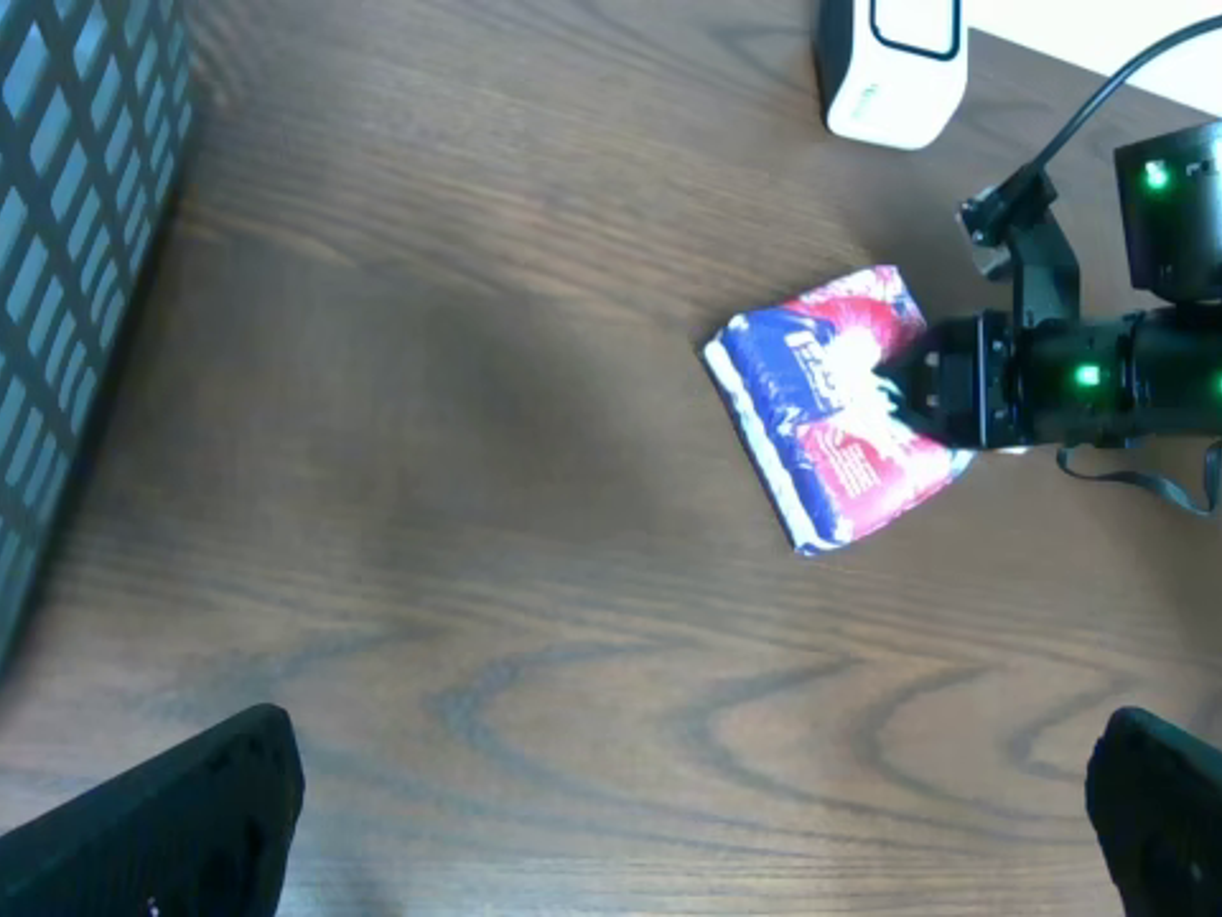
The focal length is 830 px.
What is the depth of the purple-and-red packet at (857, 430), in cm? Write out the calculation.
True span ≈ 12.7 cm
Edges: (794, 300), (897, 513)
Span in the image = √((897 - 794)² + (513 - 300)²) = 237 px
Depth = focal length · true span / span in the image = 830 · 12.7 / 237 = 44.5 cm
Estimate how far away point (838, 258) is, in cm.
54.0
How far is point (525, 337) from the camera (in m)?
0.442
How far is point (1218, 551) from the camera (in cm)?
57.4
